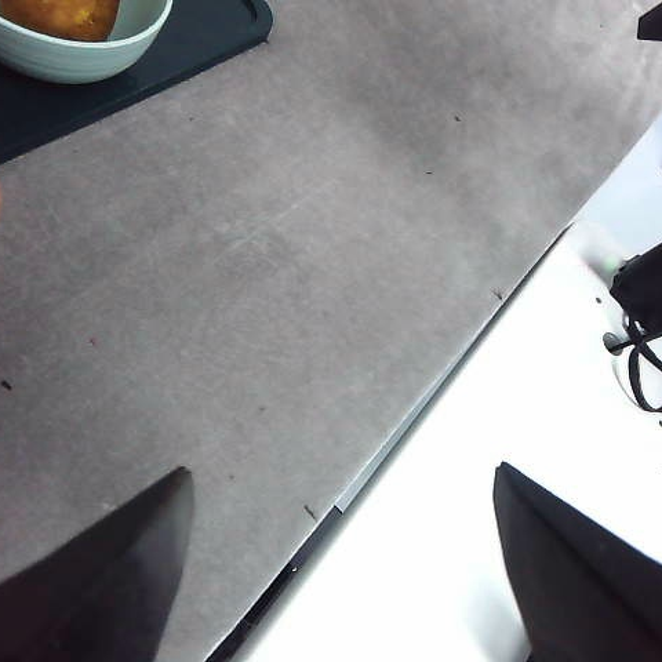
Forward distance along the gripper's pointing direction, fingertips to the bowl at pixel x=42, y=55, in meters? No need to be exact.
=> 0.24 m
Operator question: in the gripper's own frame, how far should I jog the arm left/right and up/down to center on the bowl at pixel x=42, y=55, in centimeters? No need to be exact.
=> 15 cm left; 9 cm up
